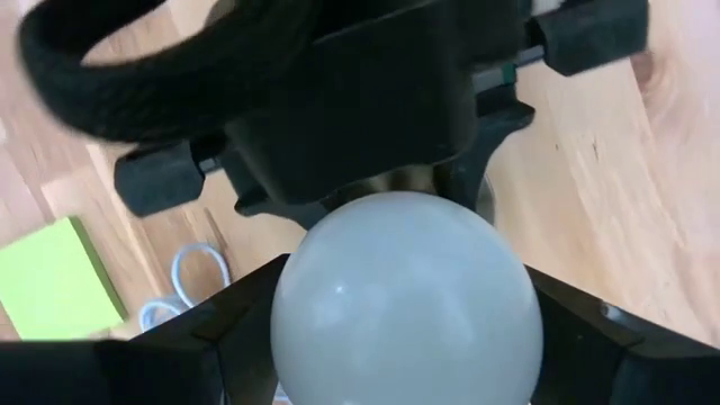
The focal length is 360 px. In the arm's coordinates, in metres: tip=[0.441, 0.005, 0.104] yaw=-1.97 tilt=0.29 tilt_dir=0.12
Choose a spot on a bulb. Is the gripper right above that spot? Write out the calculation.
Bulb: pixel (408, 324)
Where the gripper would land: (398, 266)
Offset right in the image ≈ 0.004 m
Offset up in the image ≈ -0.001 m
Image right, in the arm's axes = (cos(yaw), sin(yaw)) = (cos(-1.97), sin(-1.97)) = (-0.389, -0.921)
Image up, in the arm's axes = (-sin(yaw), cos(yaw)) = (0.921, -0.389)
Move = offset right × image right + offset up × image up = 0.004 × (-0.389, -0.921) + (-0.001) × (0.921, -0.389) = (-0.002, -0.003) m
New position = tip + move = (0.441, 0.005) + (-0.002, -0.003) = (0.439, 0.002) m
Length of the move = √((-0.002)² + (-0.003)²) = 0.004 m
Lined up (within 0.02 m)? 0.004 < 0.02, so yes
